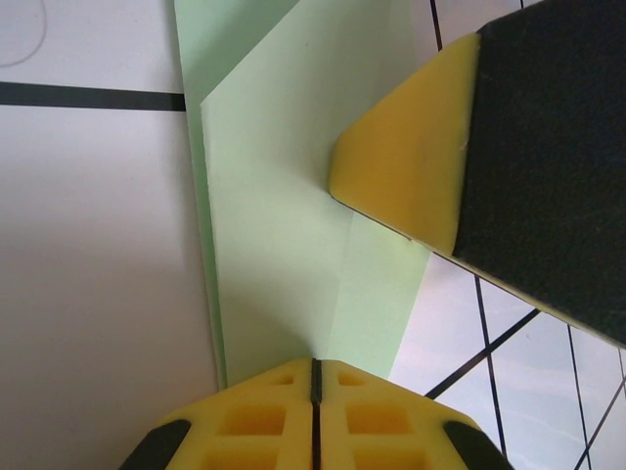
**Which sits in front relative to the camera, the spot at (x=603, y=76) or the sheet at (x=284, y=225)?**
The spot at (x=603, y=76).

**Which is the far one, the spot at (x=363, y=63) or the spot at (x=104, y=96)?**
The spot at (x=363, y=63).

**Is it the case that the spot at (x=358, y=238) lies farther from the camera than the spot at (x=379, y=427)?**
Yep.

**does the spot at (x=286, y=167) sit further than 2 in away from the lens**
Yep.

